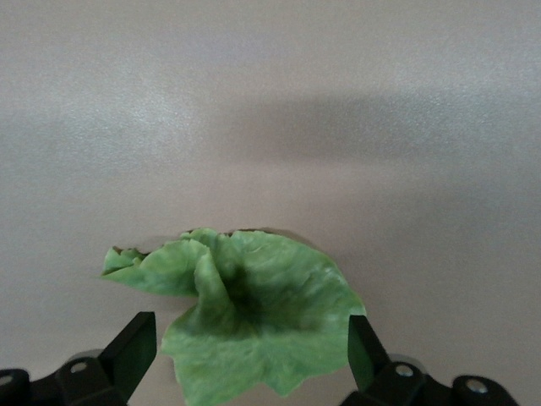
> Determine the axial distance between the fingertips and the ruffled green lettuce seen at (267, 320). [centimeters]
1.6 cm
